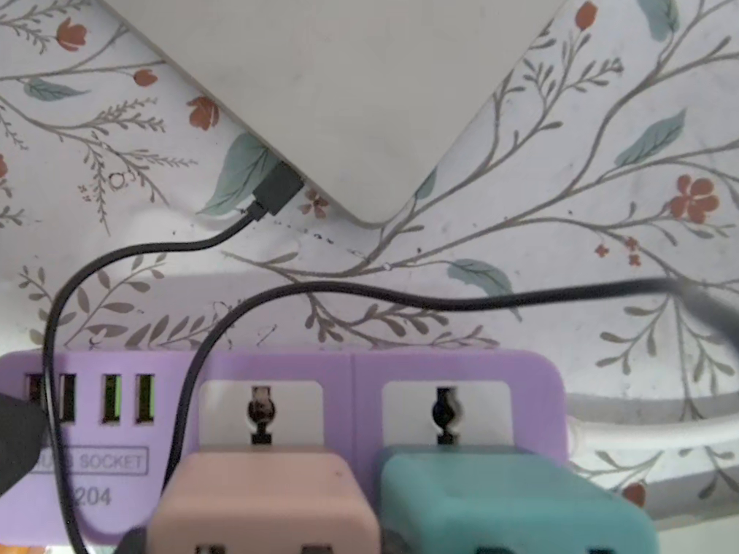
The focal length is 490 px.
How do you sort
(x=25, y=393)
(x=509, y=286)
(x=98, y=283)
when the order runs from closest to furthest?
1. (x=25, y=393)
2. (x=98, y=283)
3. (x=509, y=286)

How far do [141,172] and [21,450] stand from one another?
0.303 ft

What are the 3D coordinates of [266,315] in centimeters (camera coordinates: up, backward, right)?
(-1.2, -16.2, -3.6)

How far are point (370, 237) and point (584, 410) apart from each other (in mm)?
87

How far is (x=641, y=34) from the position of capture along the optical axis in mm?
196

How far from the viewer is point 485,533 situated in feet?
0.30

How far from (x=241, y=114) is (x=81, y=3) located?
77 mm

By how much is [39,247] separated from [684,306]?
0.22m

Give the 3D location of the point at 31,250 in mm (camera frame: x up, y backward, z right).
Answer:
(9, -149, -118)

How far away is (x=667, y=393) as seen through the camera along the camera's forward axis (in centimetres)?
18.4

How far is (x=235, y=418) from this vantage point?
12.9cm

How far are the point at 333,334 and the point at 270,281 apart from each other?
0.089 feet

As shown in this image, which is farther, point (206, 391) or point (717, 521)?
point (717, 521)

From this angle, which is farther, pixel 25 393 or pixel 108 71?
pixel 108 71

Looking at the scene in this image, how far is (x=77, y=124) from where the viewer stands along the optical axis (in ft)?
0.51

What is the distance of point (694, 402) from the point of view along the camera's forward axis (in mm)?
185

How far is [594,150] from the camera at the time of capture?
0.19 m

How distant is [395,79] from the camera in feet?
0.54

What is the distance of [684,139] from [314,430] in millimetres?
157

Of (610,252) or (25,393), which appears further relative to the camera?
(610,252)

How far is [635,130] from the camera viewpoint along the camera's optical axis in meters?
0.19

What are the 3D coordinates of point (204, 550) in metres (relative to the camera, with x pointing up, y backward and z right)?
(-0.043, -0.078, -0.028)

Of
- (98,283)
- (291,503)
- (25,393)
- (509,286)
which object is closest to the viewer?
(291,503)
